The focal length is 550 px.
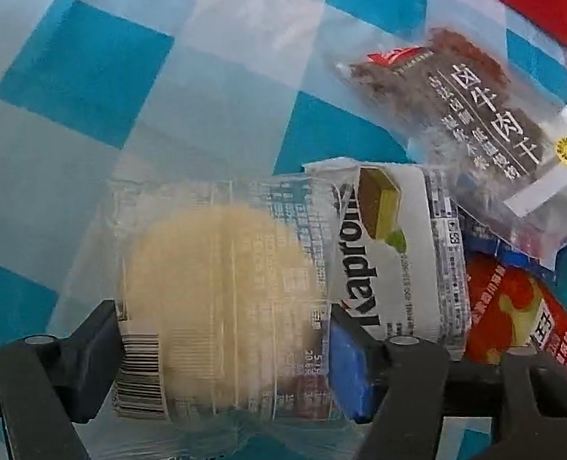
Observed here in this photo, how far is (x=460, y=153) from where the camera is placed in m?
0.208

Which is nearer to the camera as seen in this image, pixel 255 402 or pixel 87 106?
pixel 255 402

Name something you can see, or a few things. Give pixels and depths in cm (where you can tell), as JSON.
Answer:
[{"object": "white Kaprom wafer pack", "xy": [402, 252], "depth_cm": 19.5}, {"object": "clear-wrapped round pale cake", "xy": [223, 281]}, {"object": "beef jerky bag", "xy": [468, 110], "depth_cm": 21.6}, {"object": "blue-and-white checked tablecloth", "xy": [52, 4], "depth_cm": 20.0}]

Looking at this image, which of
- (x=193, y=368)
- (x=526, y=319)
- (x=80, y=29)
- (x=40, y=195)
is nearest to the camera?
(x=193, y=368)

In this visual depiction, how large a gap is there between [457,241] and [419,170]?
31 mm

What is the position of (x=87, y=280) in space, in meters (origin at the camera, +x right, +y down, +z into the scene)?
(-0.066, 0.018, 0.176)

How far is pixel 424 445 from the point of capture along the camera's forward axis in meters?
0.071

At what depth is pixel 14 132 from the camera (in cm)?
18.1

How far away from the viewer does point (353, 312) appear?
0.612ft

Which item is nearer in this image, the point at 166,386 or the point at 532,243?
the point at 166,386

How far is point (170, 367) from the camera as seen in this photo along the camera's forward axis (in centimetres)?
12.0

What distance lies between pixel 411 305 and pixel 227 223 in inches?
3.57

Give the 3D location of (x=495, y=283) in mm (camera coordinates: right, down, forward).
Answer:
(91, 24, 221)

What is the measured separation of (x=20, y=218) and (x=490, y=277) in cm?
18.6

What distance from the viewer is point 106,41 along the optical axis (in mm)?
203

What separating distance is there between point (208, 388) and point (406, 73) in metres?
0.161

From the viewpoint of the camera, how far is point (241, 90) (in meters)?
0.216

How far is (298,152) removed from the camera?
0.215 metres
